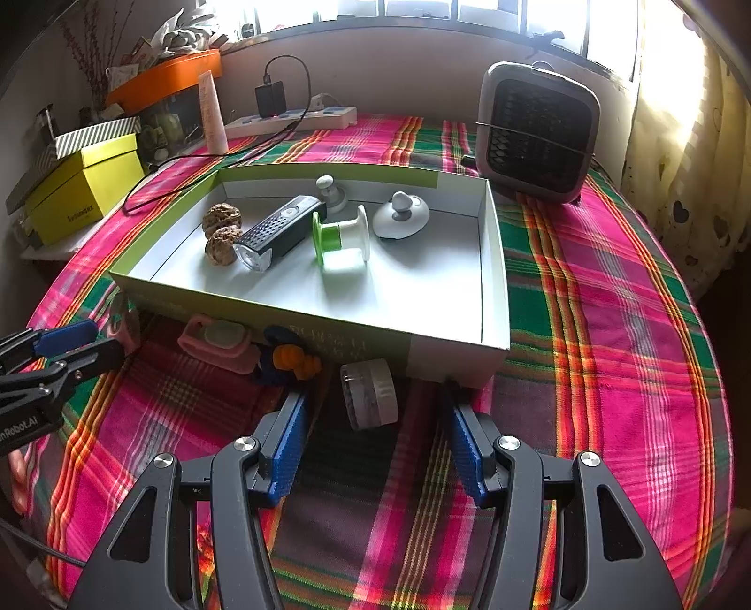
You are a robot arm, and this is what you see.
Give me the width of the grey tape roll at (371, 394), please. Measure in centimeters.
1.8 centimeters.
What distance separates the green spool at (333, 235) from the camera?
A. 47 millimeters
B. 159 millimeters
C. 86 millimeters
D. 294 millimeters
B.
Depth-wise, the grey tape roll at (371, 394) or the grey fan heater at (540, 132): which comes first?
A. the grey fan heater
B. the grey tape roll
B.
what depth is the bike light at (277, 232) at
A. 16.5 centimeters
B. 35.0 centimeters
A.
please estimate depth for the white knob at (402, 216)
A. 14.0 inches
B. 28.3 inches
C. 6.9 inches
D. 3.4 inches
C.
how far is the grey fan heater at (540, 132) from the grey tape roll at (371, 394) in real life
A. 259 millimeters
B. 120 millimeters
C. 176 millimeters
A.
